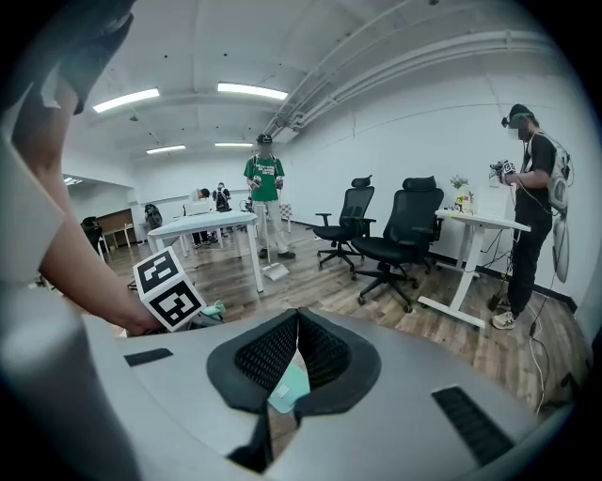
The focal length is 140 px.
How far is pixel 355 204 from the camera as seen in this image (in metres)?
1.725

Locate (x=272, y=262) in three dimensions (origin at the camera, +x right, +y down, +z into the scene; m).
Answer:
(-0.389, 0.331, 1.910)

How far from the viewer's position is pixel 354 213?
5.602 feet

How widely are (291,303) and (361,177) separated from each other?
7.863 feet

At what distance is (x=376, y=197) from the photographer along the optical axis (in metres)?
2.205

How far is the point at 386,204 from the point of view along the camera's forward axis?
208.8cm

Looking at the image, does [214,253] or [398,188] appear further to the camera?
[214,253]

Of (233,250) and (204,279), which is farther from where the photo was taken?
(233,250)

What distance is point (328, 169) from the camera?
3004 millimetres

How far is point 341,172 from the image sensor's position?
2713 millimetres

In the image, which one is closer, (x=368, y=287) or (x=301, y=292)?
(x=368, y=287)

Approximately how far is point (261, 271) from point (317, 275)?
0.691 metres

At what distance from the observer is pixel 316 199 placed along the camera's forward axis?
357.1 centimetres

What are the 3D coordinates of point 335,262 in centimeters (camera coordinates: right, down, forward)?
(44.7, 31.2, 179.2)

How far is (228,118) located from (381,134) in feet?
12.132

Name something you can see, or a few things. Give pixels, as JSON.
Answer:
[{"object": "dustpan", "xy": [288, 387]}]

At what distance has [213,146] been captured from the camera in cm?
393.9

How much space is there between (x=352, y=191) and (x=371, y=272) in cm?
112.5
